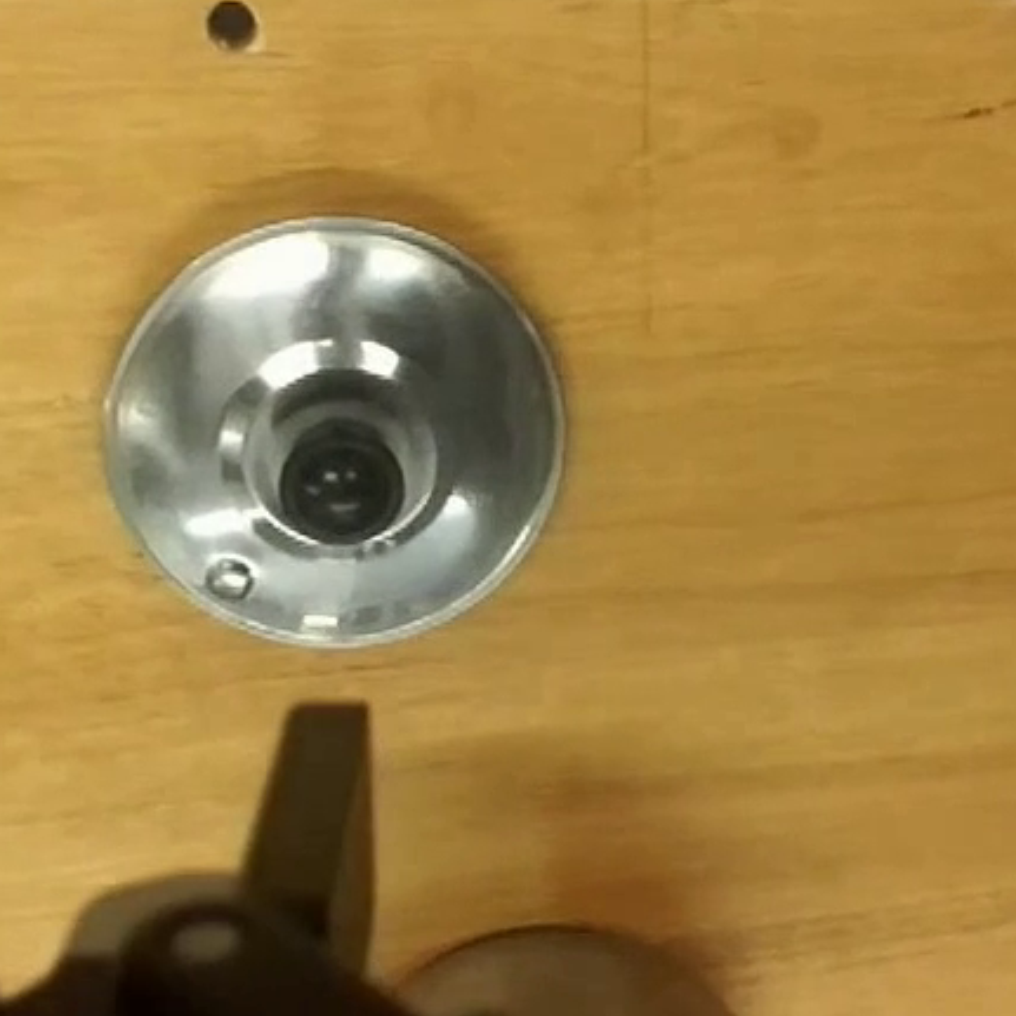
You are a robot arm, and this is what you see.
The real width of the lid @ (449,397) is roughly 0.094 metres.
